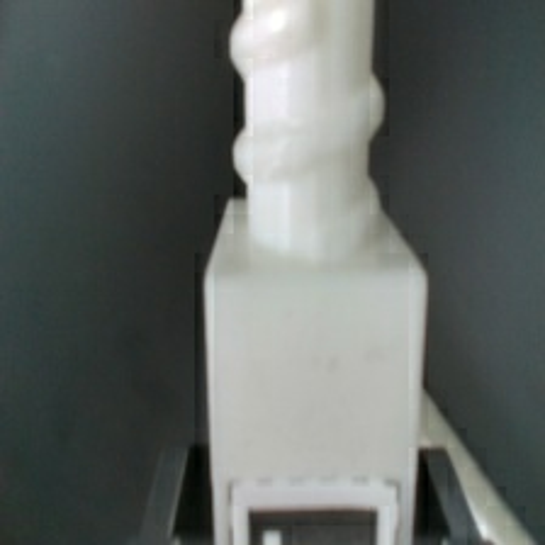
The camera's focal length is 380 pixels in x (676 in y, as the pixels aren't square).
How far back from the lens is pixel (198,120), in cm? roughly 14.0 cm
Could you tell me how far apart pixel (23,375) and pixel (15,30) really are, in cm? roughly 8.0 cm
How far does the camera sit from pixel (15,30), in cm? roughly 13.7 cm
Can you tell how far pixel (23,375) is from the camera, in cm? roughly 16.4 cm
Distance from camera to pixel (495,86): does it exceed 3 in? yep
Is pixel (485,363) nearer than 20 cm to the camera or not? yep
